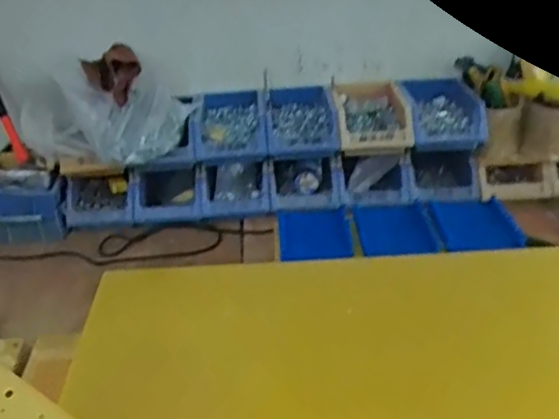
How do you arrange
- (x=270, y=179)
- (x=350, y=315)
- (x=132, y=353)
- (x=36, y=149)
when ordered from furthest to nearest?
(x=270, y=179), (x=36, y=149), (x=350, y=315), (x=132, y=353)

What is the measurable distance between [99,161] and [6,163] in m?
0.25

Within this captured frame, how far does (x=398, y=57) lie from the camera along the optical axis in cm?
126.0

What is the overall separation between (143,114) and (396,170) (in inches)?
18.89

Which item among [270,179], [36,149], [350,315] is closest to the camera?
[350,315]

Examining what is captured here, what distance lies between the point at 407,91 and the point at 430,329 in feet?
1.86

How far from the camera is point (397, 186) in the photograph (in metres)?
1.19

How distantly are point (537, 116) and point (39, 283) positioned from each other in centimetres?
92.8

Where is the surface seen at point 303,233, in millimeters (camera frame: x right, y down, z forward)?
(36, 36, 926)

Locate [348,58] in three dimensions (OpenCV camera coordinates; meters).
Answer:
(0.138, -0.300, 1.239)

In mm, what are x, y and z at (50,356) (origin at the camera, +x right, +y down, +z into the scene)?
(-290, 187, 769)

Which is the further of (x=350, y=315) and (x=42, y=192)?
(x=42, y=192)

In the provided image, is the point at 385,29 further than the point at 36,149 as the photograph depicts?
Yes

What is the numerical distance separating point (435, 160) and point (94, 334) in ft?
2.60

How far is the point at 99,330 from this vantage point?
0.71 meters

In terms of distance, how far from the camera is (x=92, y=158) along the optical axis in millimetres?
1047

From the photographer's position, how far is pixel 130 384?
0.66m

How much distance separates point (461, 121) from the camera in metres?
1.17

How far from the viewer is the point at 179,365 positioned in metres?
0.68

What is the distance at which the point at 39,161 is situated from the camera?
3.541 feet

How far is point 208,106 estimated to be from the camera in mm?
1201

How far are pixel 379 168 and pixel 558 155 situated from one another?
0.32 metres
